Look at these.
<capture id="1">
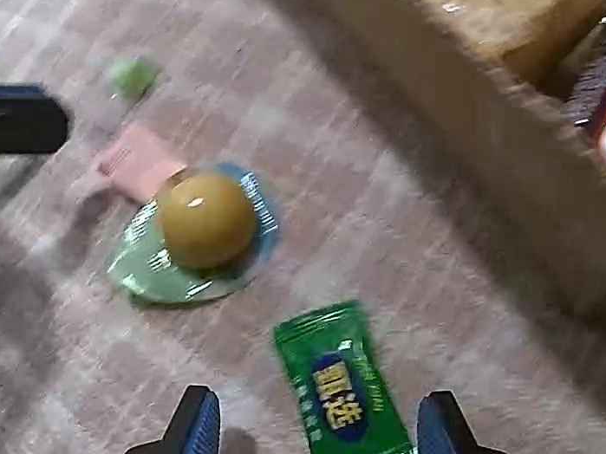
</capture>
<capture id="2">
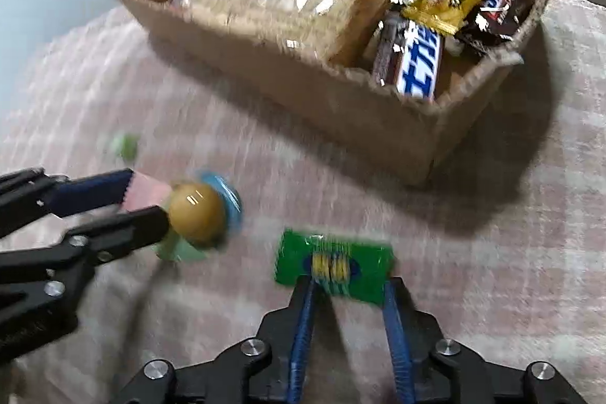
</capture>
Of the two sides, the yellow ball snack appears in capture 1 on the left.
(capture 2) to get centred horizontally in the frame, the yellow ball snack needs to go left.
